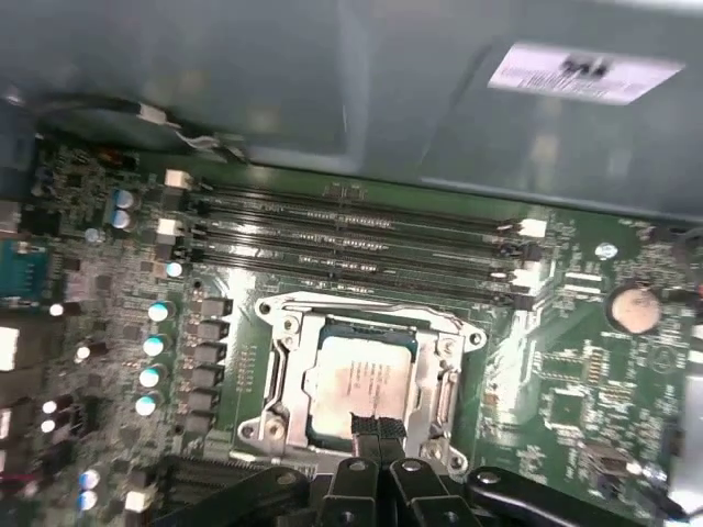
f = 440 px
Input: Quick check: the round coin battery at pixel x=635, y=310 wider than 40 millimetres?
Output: nope
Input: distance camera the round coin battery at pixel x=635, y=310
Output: about 18.9 centimetres
